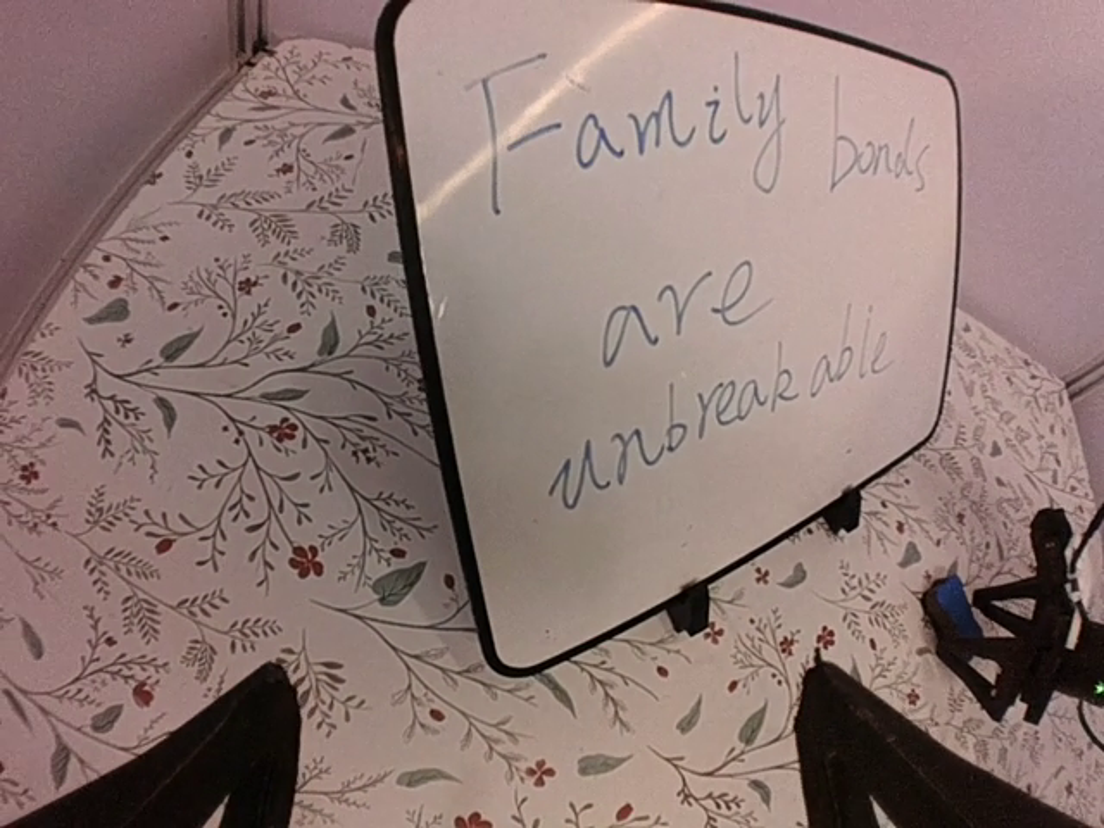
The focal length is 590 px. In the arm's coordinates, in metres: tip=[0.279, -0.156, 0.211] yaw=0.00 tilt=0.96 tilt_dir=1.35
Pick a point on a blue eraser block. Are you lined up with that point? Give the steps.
Blue eraser block: at (953, 594)
Going straight down, the gripper lands at: (422, 691)
Gap right in the image: about 0.394 m
Gap up in the image: about 0.045 m
Image right, in the arm's axes = (cos(yaw), sin(yaw)) = (cos(0.00), sin(0.00)) = (1.000, 0.000)
Image up, in the arm's axes = (-sin(yaw), cos(yaw)) = (0.000, 1.000)
Move = gap right * image right + gap up * image up = 0.394 * (1.000, 0.000) + 0.045 * (0.000, 1.000) = (0.394, 0.045) m
Goal = tip + move = (0.279, -0.156) + (0.394, 0.045) = (0.673, -0.111) m
Length of the move = sqrt(0.394^2 + 0.045^2) = 0.397 m
Lined up (within 0.02 m)? 0.397 >= 0.02, so no
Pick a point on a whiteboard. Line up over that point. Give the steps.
Whiteboard: at (680, 214)
Going straight down, the gripper lands at: (422, 691)
Gap right in the image: about 0.070 m
Gap up in the image: about 0.180 m
Image right, in the arm's axes = (cos(yaw), sin(yaw)) = (cos(0.00), sin(0.00)) = (1.000, 0.000)
Image up, in the arm's axes = (-sin(yaw), cos(yaw)) = (0.000, 1.000)
Move = gap right * image right + gap up * image up = 0.070 * (1.000, 0.000) + 0.180 * (0.000, 1.000) = (0.070, 0.180) m
Goal = tip + move = (0.279, -0.156) + (0.070, 0.180) = (0.349, 0.024) m
Length of the move = sqrt(0.070^2 + 0.180^2) = 0.193 m
Lined up before moving (within 0.02 m)? 0.193 >= 0.02, so no
